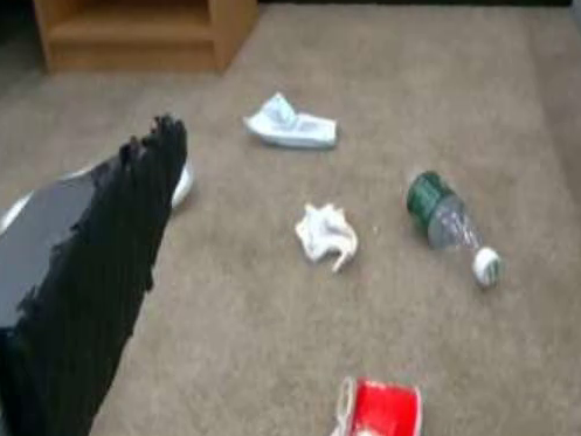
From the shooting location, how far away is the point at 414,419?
21.87 inches

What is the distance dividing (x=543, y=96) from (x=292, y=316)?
2.118ft

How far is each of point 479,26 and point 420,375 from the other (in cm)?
90.9

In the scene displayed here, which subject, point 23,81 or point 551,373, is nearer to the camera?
point 551,373

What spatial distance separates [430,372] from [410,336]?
4.9cm

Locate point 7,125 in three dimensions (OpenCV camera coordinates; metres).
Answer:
(-0.525, -0.135, 1.147)

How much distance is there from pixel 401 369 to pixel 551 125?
0.540m

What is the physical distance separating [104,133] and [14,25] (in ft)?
2.263

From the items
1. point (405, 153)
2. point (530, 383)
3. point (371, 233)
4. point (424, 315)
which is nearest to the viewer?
point (530, 383)

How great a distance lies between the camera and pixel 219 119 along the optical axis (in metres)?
1.086

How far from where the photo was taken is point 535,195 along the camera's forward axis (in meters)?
0.823

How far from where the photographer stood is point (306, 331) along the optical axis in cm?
68.6

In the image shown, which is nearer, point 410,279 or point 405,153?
point 410,279

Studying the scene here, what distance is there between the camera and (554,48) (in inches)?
46.97

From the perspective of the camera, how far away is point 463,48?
4.055ft

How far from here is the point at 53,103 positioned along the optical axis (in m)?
1.198

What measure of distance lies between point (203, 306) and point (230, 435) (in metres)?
0.166

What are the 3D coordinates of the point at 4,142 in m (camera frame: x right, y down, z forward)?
(-0.509, -0.107, 1.101)

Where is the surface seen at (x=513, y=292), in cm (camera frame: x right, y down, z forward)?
(27.9, 7.1, 68.6)

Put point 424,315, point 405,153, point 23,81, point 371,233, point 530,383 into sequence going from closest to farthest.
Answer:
point 530,383 → point 424,315 → point 371,233 → point 405,153 → point 23,81

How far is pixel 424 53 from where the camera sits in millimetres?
1231

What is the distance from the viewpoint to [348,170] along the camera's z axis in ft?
3.017
